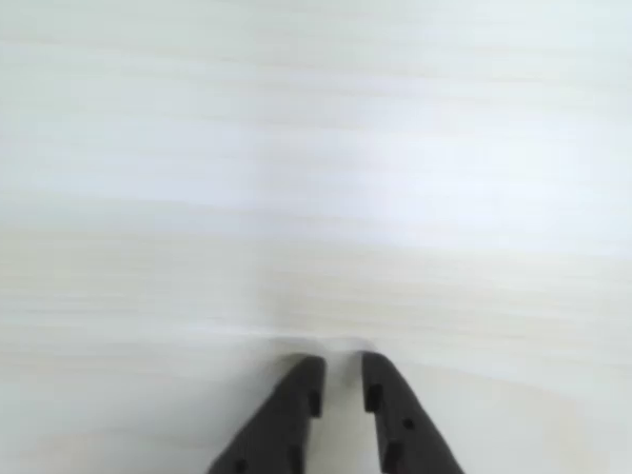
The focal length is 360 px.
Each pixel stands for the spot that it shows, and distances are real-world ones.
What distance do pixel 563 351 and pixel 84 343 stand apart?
0.16m

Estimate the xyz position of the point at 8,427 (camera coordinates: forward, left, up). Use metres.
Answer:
(0.117, 0.107, -0.066)

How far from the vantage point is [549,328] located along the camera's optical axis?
0.416 ft

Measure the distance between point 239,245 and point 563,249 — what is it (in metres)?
0.11

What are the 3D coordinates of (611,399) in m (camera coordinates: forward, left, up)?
(0.127, -0.101, -0.056)

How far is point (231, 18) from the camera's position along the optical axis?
0.405 ft

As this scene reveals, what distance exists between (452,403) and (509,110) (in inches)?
3.94

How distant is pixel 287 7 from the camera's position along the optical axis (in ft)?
0.41

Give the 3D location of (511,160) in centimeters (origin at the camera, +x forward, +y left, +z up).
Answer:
(12.8, -6.5, 2.5)

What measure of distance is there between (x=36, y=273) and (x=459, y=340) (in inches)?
5.72

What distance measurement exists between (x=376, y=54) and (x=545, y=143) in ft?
0.21

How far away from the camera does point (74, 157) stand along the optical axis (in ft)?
0.39

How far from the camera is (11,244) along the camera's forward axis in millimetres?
118

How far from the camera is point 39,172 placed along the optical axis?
11.9cm

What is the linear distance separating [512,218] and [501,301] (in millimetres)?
28

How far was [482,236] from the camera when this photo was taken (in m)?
0.13

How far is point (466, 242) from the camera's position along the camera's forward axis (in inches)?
4.97

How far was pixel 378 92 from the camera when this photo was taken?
0.13 meters
